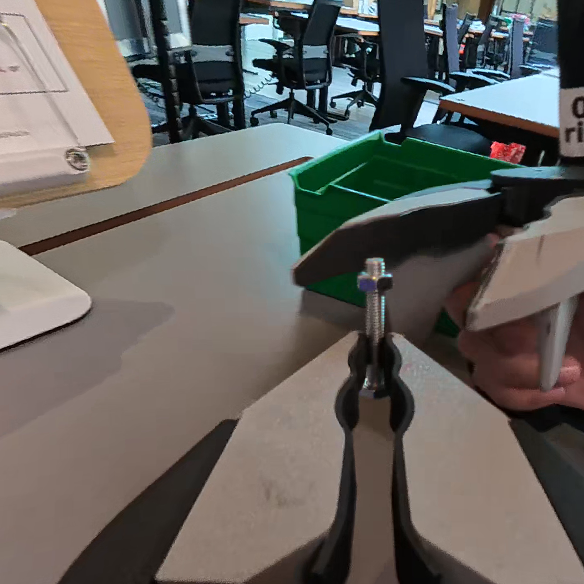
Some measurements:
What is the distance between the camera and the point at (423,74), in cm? About 237.7 cm
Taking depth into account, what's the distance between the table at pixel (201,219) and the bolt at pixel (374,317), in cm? About 43.8 cm
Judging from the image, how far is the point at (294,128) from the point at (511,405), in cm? About 82.9 cm
